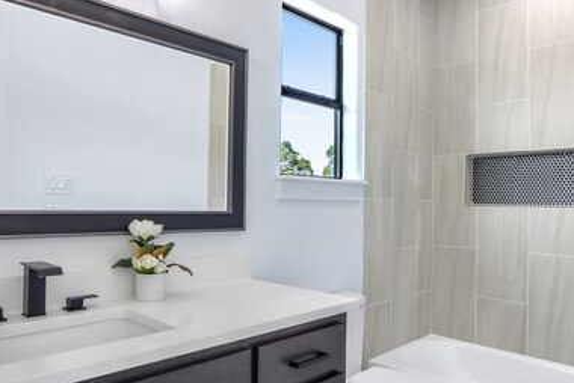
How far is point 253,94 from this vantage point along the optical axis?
1.91m

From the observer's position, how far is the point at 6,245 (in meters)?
1.26

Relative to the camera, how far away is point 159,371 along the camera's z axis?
960mm

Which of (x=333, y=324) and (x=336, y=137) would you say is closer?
(x=333, y=324)

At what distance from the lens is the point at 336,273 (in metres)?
2.29

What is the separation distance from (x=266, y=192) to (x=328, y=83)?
835 millimetres

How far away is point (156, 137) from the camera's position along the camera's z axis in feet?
5.30

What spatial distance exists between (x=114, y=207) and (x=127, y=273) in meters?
0.22

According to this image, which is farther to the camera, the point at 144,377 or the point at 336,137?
the point at 336,137

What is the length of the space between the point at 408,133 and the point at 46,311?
2.22 metres

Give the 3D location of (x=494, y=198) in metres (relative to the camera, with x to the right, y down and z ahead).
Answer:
(1.28, 0.04, 2.84)

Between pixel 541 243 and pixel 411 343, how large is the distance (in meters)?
0.94

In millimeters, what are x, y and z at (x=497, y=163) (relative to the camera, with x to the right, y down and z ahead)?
(1299, -171, 2845)

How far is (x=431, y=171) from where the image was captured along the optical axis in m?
3.05

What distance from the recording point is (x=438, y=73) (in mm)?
3062

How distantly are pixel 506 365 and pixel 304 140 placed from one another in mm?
1682

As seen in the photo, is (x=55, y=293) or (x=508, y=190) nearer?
(x=55, y=293)

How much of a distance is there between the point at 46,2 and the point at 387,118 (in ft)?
6.04

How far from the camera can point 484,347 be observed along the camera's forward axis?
271 centimetres

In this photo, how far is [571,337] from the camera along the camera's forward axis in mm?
2474

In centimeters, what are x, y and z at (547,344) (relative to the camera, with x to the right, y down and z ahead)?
(145, 86, 255)

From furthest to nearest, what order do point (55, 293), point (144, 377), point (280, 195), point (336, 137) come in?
point (336, 137) > point (280, 195) > point (55, 293) > point (144, 377)

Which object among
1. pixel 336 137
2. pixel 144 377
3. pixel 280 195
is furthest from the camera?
pixel 336 137
